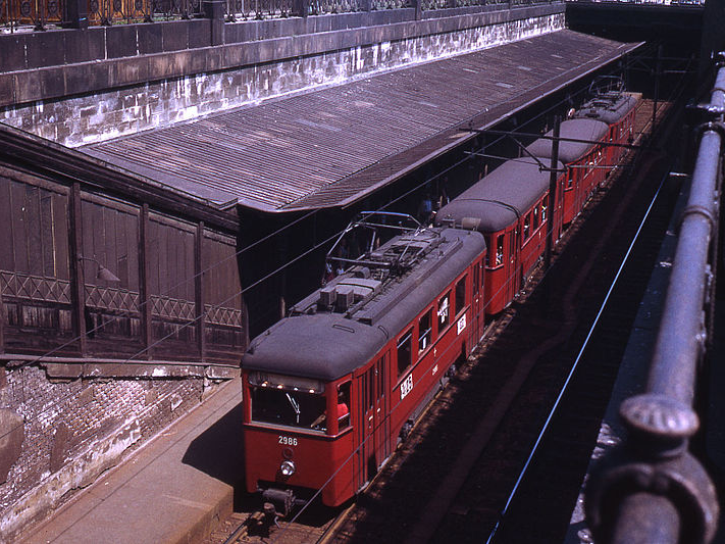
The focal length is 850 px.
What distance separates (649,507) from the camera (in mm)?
2122

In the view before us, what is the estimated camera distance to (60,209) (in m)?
11.4

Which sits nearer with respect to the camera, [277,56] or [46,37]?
[46,37]

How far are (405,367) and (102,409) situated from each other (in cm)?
448

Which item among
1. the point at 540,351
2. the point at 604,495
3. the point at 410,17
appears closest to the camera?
the point at 604,495

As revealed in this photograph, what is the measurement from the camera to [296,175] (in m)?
16.0

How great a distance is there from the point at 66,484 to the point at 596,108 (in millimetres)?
23321

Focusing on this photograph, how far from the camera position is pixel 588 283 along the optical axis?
21.8 metres

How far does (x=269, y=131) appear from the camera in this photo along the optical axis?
18149 mm

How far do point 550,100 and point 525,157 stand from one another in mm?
11975

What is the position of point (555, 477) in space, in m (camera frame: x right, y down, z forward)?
(2.80, 2.98, 12.29)

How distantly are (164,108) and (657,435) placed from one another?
1534 centimetres

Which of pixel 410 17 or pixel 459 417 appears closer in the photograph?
pixel 459 417

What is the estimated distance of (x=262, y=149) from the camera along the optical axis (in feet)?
55.7

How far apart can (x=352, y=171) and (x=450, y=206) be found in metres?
2.57

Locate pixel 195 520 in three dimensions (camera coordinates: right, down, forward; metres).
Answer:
(-2.19, 3.25, 11.10)

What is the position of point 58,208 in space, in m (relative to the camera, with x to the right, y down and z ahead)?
(-4.06, -0.85, 11.34)

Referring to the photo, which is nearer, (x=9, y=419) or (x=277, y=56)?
(x=9, y=419)

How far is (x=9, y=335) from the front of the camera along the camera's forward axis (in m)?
10.8

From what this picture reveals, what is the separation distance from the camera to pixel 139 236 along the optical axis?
1265 cm

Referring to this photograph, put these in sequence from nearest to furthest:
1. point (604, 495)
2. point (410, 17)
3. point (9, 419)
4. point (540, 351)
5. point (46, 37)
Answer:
point (604, 495) < point (9, 419) < point (46, 37) < point (540, 351) < point (410, 17)

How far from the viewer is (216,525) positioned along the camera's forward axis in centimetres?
1158

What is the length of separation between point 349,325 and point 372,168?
627 centimetres
